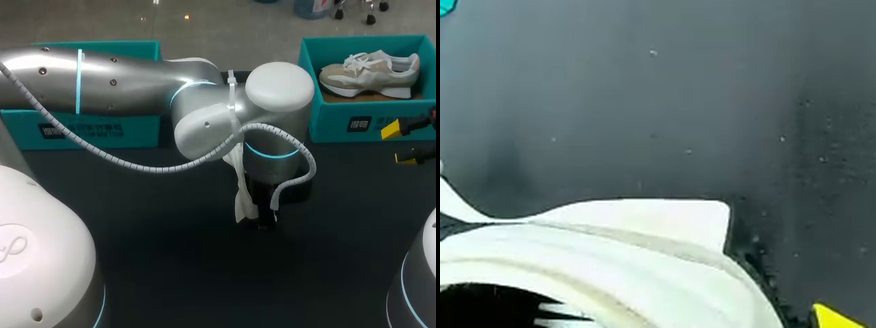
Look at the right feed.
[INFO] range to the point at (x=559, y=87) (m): 0.220
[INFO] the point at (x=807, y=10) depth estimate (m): 0.169
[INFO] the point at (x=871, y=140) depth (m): 0.156
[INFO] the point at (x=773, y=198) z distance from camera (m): 0.173
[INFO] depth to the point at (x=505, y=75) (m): 0.239
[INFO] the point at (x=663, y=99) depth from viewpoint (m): 0.195
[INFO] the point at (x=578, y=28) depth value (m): 0.218
